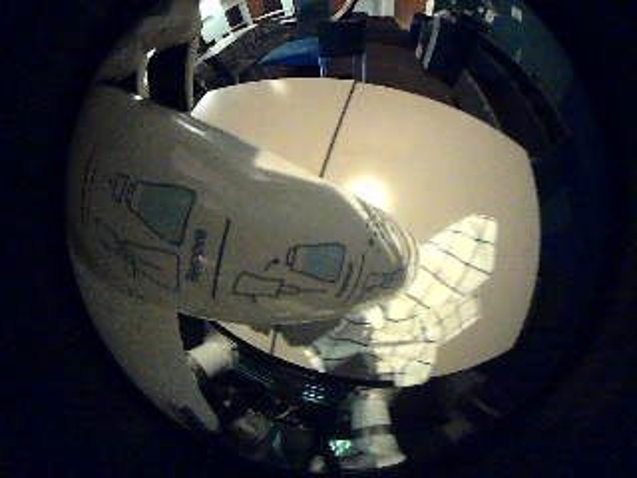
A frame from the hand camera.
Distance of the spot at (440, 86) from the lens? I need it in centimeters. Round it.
157 centimeters
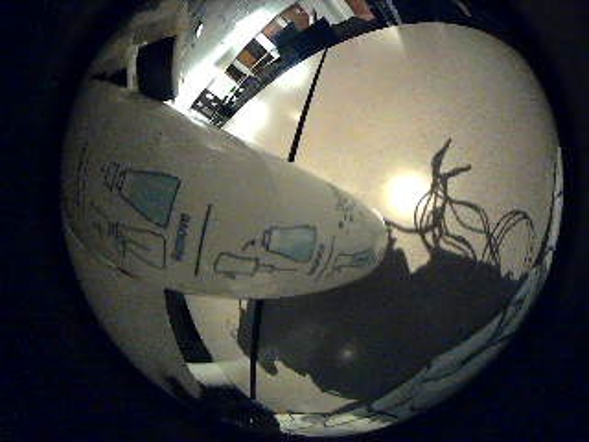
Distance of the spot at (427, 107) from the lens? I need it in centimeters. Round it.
9 centimeters
